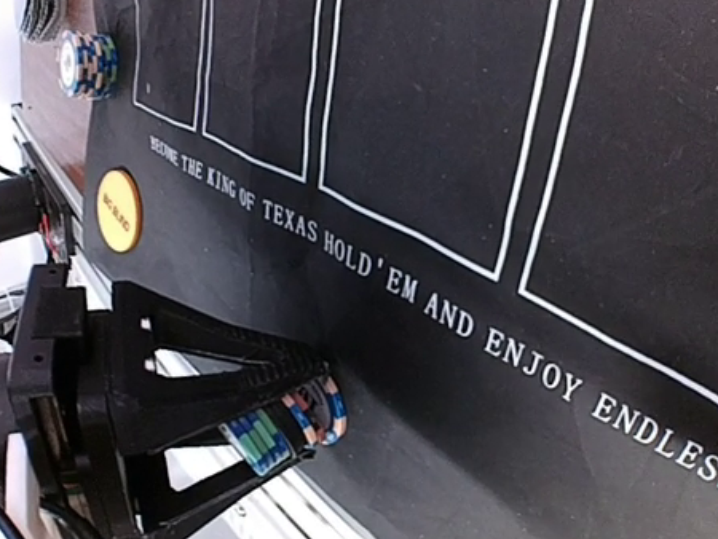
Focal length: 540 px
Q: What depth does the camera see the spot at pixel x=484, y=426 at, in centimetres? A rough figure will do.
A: approx. 15 cm
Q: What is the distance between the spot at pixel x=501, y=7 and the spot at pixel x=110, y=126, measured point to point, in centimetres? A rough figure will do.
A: approx. 27 cm
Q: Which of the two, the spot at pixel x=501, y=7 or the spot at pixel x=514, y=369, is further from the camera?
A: the spot at pixel x=514, y=369
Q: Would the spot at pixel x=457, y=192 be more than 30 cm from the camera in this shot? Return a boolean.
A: false
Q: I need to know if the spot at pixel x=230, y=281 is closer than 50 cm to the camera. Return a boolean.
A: true
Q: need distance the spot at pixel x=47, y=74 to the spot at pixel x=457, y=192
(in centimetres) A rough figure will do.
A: approx. 46 cm
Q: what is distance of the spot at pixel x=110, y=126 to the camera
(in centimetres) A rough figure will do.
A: approx. 30 cm
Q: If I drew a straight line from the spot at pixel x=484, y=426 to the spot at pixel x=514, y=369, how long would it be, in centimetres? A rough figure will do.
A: approx. 2 cm
